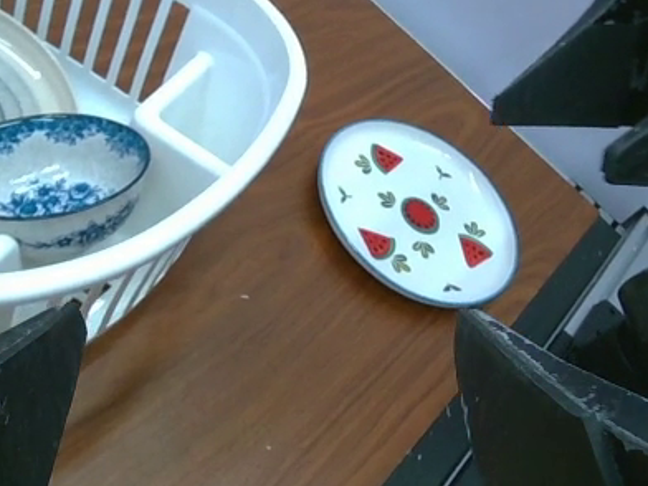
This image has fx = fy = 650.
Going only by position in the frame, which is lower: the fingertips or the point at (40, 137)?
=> the fingertips
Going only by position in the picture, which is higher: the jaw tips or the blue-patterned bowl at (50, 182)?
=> the blue-patterned bowl at (50, 182)
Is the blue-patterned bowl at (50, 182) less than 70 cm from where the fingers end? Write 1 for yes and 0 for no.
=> 1
